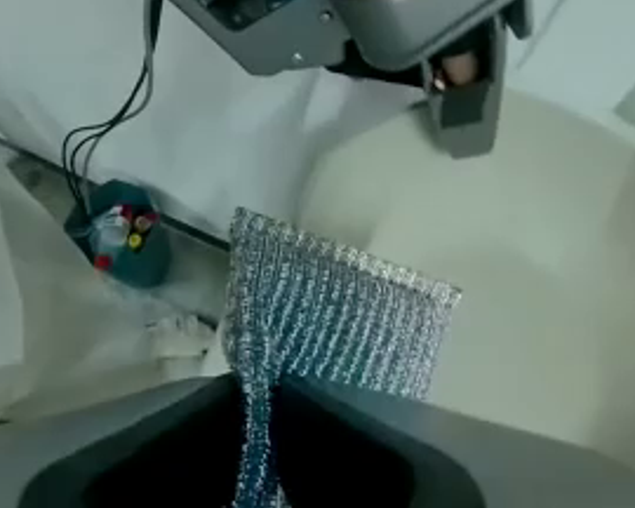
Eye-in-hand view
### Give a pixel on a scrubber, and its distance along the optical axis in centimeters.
column 335, row 306, 11.5 centimetres

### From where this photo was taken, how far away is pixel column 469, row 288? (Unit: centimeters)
24.4

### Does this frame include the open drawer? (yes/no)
No.

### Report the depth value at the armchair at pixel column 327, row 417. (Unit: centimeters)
Not visible.

